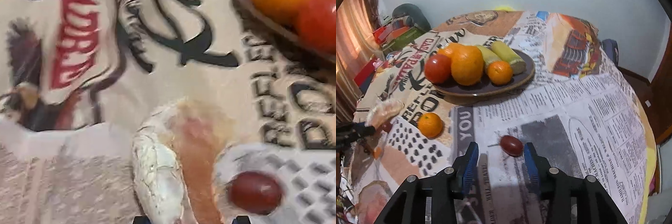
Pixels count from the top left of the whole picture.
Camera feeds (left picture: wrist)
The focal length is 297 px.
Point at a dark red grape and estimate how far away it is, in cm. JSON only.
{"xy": [254, 193], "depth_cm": 14.3}
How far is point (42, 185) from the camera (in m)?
0.14
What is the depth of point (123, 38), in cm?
18.6
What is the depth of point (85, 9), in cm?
20.9
